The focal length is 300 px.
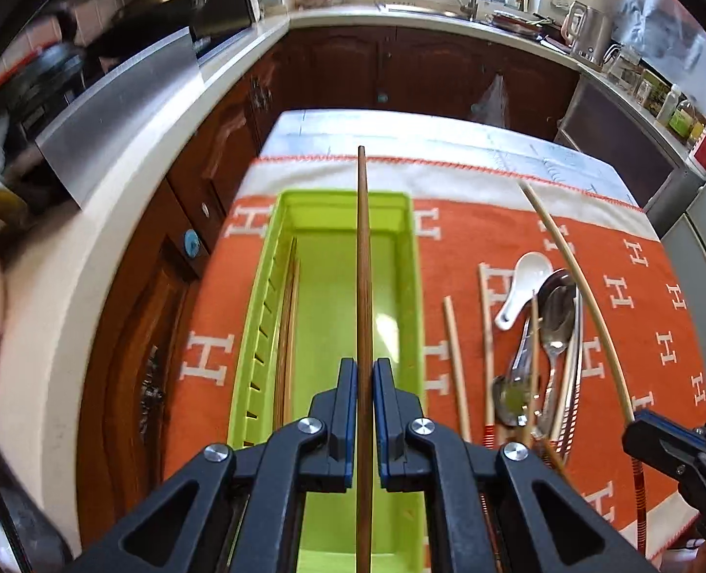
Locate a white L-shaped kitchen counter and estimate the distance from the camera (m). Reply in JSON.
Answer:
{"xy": [132, 207], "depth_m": 0.218}

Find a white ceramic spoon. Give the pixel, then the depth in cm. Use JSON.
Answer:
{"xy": [524, 289], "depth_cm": 24.5}

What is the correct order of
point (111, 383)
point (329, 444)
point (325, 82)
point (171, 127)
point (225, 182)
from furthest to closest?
point (325, 82), point (225, 182), point (171, 127), point (111, 383), point (329, 444)

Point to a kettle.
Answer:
(587, 36)

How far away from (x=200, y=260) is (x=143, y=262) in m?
0.136

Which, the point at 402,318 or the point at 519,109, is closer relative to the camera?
the point at 402,318

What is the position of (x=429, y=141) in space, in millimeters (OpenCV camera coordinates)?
(108, -208, 385)

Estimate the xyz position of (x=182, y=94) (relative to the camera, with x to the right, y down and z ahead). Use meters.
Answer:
(-0.242, -0.273, 0.310)

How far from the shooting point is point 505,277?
264mm

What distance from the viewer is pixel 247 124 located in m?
0.544

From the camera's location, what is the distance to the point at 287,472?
0.199 ft

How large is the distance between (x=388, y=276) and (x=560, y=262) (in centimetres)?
20.0

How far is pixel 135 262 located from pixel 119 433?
0.176m

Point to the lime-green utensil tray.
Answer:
[405, 275]

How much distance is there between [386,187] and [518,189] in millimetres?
178

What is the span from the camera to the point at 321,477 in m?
0.066

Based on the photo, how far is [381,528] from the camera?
0.518ft

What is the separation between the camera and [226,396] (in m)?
0.208

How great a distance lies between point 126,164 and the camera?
0.729 feet

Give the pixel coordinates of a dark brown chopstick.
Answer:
(362, 265)

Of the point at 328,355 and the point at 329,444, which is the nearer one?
the point at 329,444

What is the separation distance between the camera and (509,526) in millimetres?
45
